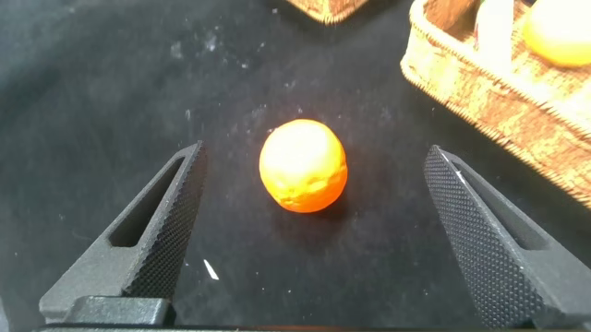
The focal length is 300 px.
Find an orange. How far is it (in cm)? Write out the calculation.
Position in the image: (302, 164)
Opposite edges: (278, 127), (329, 204)
Size in pixels = √((329 − 278)² + (204 − 127)²) = 92 px
Actual size ≈ 7.3 cm
Distance = focal length × actual size / size in pixels = 300 × 7.3 / 92 = 23.8 cm
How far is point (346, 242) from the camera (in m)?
0.254
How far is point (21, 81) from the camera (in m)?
0.435
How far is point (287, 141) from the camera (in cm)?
23.0
